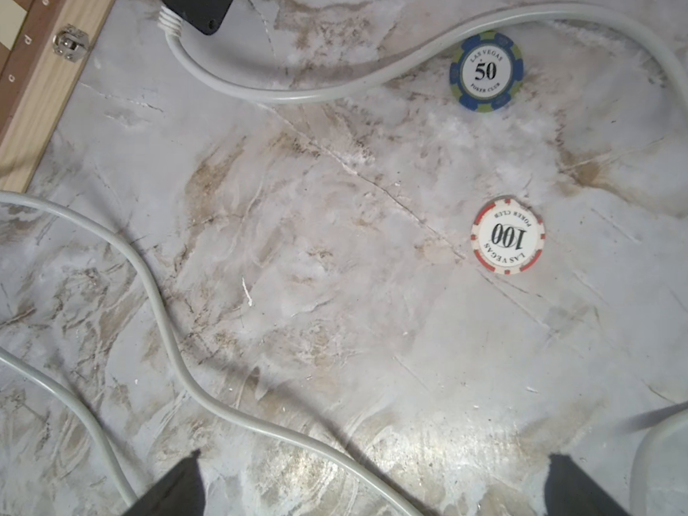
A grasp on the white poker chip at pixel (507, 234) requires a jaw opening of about 0.041 m.
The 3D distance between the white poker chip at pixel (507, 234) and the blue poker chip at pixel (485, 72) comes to 0.085 m.
